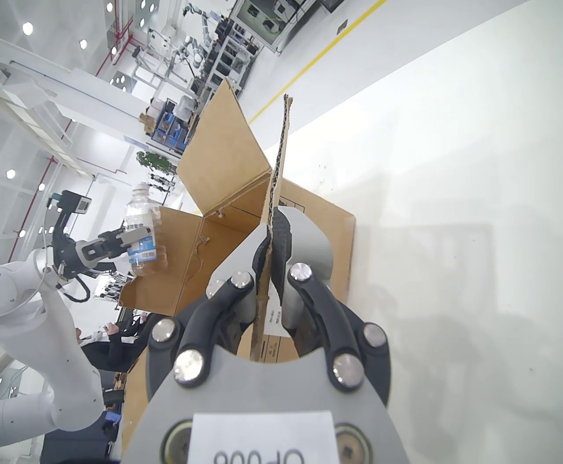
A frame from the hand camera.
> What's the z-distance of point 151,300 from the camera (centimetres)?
43.9 cm
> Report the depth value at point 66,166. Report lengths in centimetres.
615.9 cm
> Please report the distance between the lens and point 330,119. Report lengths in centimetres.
46.5 cm
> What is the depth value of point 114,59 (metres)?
5.305 m
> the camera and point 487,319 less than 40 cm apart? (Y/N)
Y
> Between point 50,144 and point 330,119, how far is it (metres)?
7.594 m
